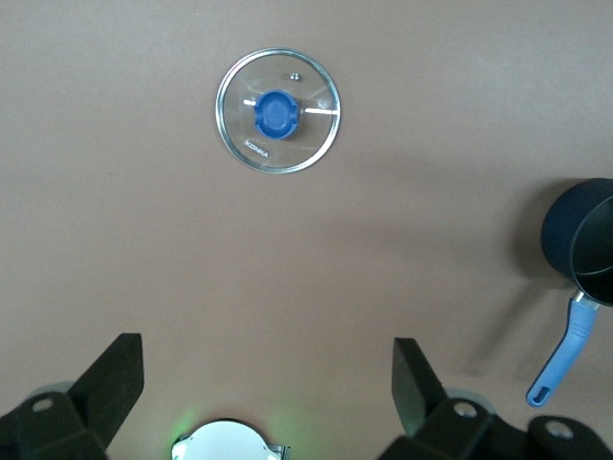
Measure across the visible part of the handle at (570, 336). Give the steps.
Physical span ≈ 16.9 cm
Opposite edges: (538, 406), (588, 299)
Span in pixels = √((588 - 538)² + (406 - 299)²) = 118 px
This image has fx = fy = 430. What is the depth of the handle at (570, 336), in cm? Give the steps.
Distance from the camera = focal length × physical span / span in pixels = 430 × 16.9 / 118 = 61.6 cm
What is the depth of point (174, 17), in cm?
56.8
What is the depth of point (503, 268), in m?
0.653
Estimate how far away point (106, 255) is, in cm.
65.1
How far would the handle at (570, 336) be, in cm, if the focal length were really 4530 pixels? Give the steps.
Distance from the camera = focal length × physical span / span in pixels = 4530 × 16.9 / 118 = 648.8 cm
